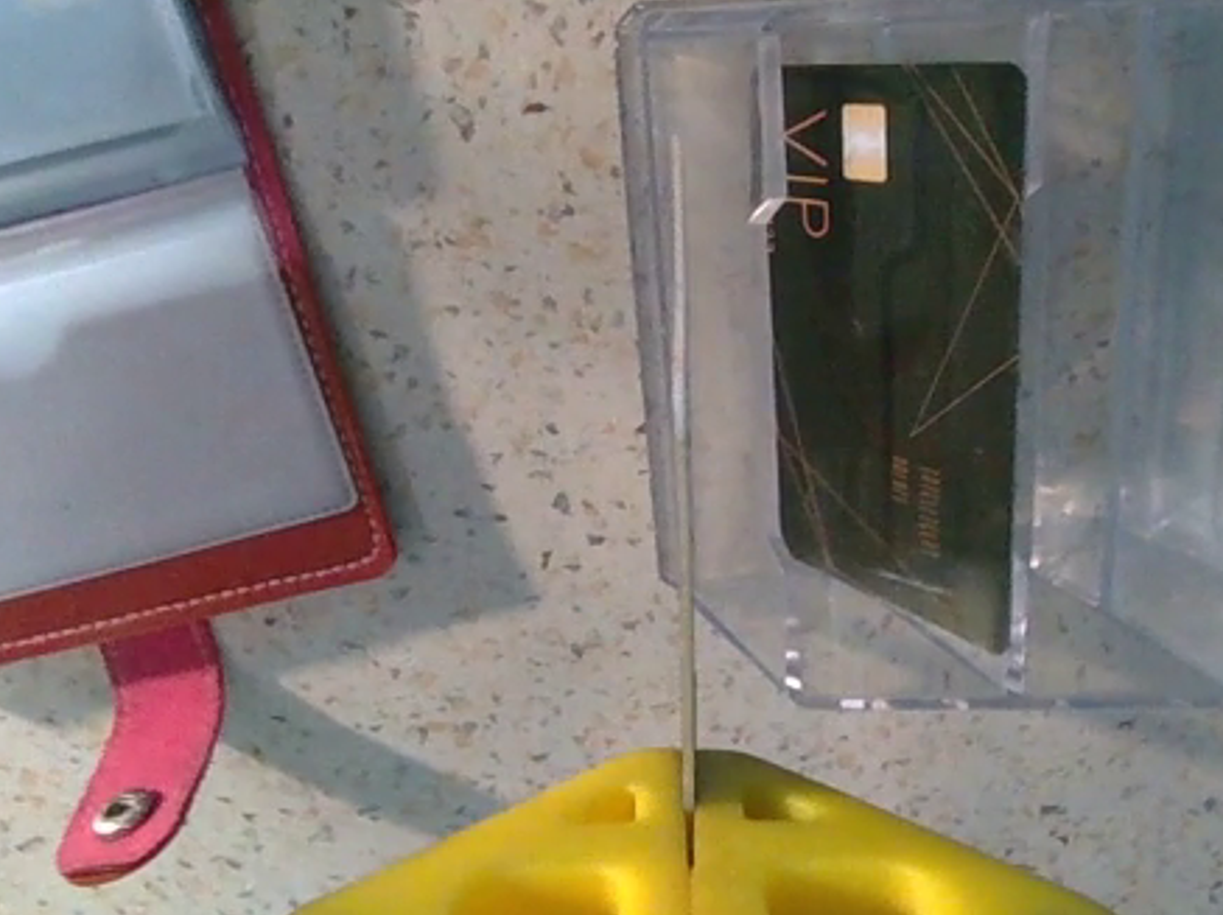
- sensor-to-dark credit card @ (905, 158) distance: 14.9 cm
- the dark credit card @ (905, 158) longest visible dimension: 8.2 cm
